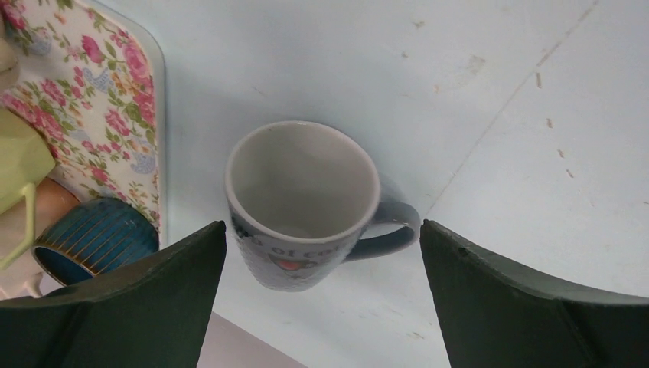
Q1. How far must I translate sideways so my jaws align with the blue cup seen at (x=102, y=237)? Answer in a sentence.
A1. Relative to the jaws, the side-to-side position of the blue cup seen at (x=102, y=237) is 178mm to the left.

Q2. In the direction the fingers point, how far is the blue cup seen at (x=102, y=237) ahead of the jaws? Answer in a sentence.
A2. The blue cup seen at (x=102, y=237) lies ahead of the gripper tips, along the gripper axis, by 55mm.

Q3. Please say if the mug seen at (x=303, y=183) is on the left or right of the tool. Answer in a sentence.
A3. To reach the mug seen at (x=303, y=183), the hand has to go left.

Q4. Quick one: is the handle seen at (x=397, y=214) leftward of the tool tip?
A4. No.

